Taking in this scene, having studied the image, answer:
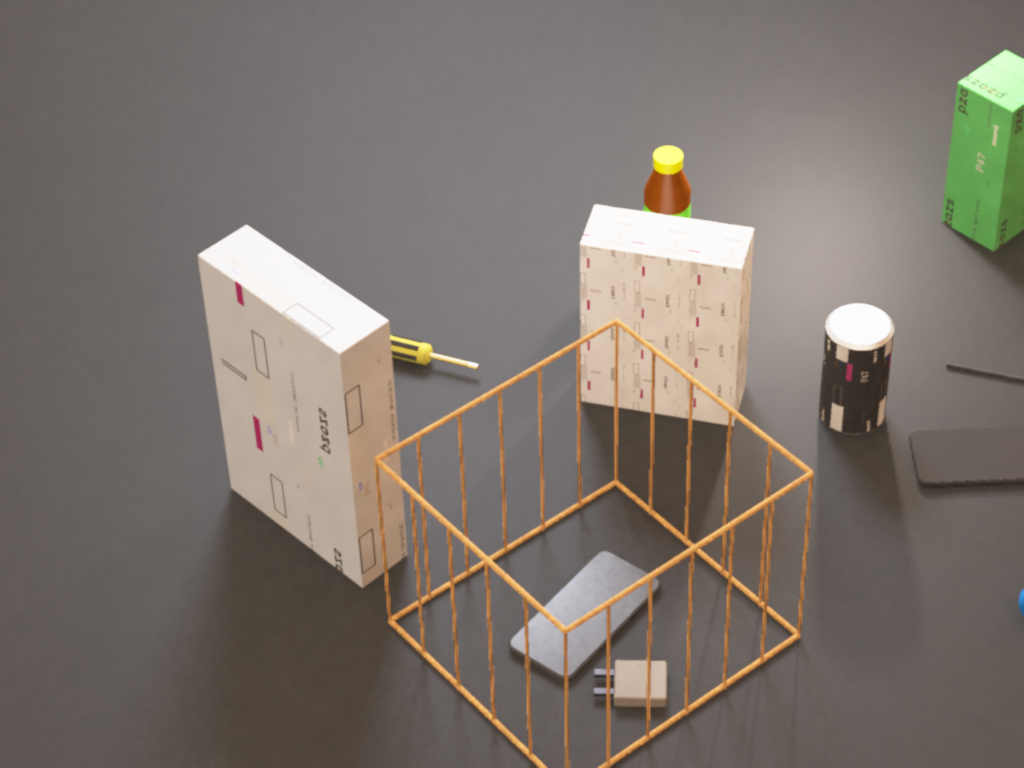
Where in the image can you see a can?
(855,368)

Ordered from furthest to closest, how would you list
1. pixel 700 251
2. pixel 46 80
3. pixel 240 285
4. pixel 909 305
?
1. pixel 46 80
2. pixel 909 305
3. pixel 700 251
4. pixel 240 285

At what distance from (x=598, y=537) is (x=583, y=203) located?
502 millimetres

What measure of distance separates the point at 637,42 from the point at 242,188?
520 mm

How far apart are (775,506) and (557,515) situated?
0.693 feet

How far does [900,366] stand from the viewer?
257.9 centimetres

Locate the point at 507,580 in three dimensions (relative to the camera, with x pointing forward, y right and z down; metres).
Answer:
(2.089, -0.004, 0.163)

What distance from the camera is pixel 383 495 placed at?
2325mm

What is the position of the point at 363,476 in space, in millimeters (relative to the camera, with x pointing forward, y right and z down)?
(2286, -135, 84)

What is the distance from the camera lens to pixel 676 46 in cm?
298.8

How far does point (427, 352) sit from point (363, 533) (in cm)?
30.8

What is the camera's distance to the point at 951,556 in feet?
7.833

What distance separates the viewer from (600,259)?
241.6 cm

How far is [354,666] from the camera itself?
2.308 metres

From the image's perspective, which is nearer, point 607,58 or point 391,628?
point 391,628

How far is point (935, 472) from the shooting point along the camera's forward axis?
2.457 metres

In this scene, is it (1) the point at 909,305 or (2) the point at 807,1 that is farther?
(2) the point at 807,1

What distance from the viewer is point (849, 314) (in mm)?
2456
